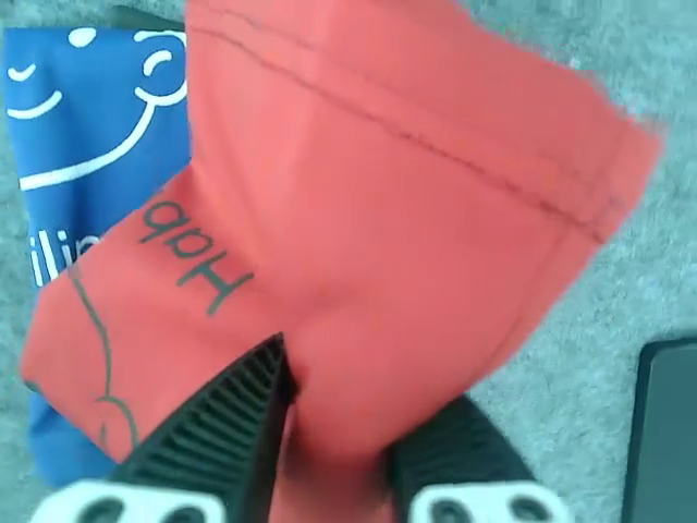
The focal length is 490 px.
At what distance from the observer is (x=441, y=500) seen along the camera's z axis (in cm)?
7.4

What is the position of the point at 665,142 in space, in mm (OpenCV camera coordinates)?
(167, -65, 269)

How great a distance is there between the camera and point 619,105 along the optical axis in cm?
25.7

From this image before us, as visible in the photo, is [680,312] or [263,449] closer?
[263,449]

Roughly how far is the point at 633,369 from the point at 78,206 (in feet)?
1.00

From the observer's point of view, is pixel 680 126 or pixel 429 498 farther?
pixel 680 126

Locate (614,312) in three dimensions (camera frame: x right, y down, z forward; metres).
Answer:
(0.147, 0.029, 0.285)

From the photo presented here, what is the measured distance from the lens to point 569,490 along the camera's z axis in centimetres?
30.4

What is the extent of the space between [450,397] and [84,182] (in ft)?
0.50

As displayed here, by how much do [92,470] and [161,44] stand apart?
6.38 inches

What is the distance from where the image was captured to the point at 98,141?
0.590 ft

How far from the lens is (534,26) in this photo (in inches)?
9.42

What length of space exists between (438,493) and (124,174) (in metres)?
0.16

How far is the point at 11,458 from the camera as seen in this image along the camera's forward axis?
0.731ft

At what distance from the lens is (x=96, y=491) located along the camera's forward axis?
73mm

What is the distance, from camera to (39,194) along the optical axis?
177 millimetres

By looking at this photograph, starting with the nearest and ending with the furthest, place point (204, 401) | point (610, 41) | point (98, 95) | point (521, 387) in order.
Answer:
point (204, 401)
point (98, 95)
point (610, 41)
point (521, 387)

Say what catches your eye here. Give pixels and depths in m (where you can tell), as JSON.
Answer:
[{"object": "tabletop", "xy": [610, 349], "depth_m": 0.290}, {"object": "blue shirt", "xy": [87, 131], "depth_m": 0.178}, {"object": "red shirt", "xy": [381, 218]}]
